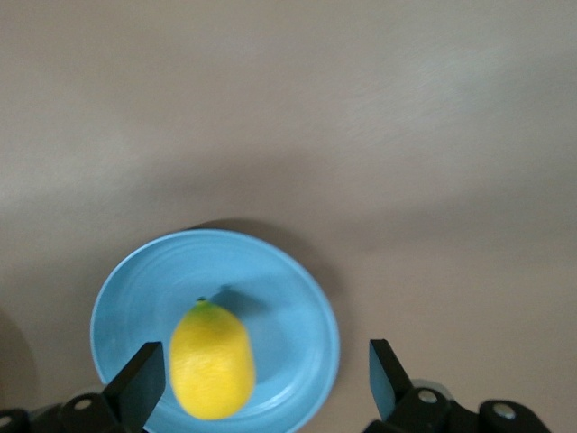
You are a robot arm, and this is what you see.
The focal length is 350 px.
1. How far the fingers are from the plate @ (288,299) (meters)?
About 0.118 meters straight-line.
